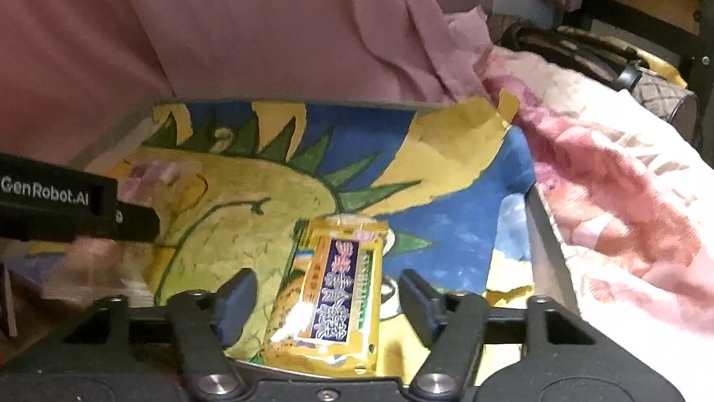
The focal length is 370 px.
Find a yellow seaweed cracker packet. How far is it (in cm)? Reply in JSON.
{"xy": [324, 317], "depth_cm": 16.6}
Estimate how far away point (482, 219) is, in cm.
22.7
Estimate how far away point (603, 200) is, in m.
0.22
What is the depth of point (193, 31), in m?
0.36
